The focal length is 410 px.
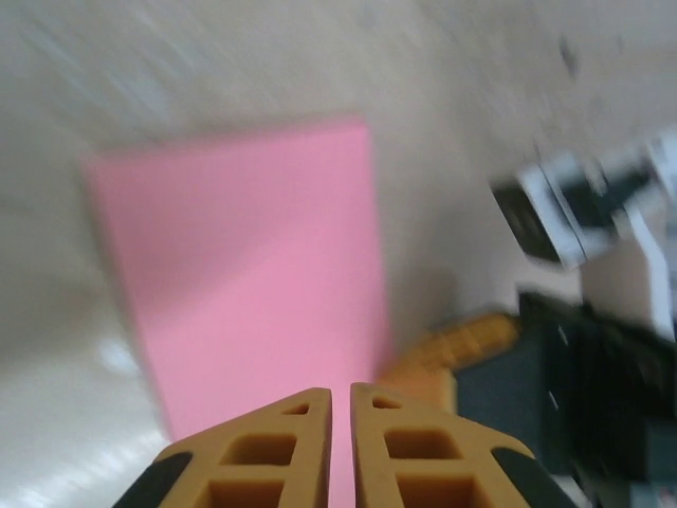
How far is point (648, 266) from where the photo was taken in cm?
14.6

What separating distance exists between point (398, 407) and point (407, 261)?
0.373ft

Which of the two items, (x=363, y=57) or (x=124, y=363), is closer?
(x=124, y=363)

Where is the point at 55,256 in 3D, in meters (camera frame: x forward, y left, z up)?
(0.099, 0.068, -0.001)

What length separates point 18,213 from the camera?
0.09 m

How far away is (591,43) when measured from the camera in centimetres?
29.4

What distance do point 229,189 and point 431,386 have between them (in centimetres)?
10.3

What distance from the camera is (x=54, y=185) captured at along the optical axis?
0.10 meters

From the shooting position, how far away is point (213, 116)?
120mm

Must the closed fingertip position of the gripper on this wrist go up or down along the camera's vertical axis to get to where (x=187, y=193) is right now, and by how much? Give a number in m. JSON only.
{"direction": "up", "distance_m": 0.051}

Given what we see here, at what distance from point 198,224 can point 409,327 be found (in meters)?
0.11

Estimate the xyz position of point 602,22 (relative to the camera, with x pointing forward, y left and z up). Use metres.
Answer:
(0.302, -0.199, 0.169)

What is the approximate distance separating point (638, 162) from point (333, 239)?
0.12 metres

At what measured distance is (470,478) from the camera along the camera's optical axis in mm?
58

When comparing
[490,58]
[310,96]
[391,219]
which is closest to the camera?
[310,96]

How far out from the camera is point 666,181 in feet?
0.48

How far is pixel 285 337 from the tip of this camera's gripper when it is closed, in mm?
57

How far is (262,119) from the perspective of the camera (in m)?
0.13

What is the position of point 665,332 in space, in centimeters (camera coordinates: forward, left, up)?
(14.2, -11.6, -2.8)

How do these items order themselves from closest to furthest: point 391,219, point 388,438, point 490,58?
point 388,438
point 391,219
point 490,58

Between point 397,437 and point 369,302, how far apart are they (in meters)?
0.10

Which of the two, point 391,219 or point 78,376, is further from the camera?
point 391,219

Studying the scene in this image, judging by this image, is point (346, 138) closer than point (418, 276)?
Yes

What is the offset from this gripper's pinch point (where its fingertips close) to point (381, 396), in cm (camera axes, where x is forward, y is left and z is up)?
(-1.1, -0.9, 0.5)

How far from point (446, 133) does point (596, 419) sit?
0.13 meters

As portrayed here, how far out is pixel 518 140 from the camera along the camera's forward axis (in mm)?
241

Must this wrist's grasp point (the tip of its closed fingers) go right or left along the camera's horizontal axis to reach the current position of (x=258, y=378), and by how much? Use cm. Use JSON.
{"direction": "left", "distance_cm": 2.7}
